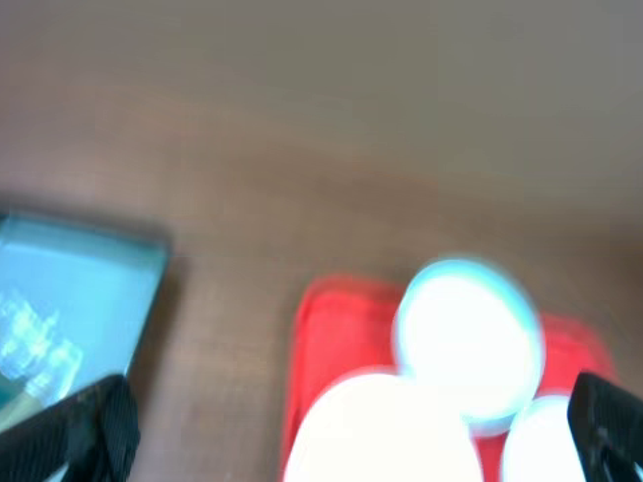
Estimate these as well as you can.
What distance is the red tray @ (344, 319) from the robot's fingertips? [inches] No need to be exact. Don't use digits.
=> Fifteen inches
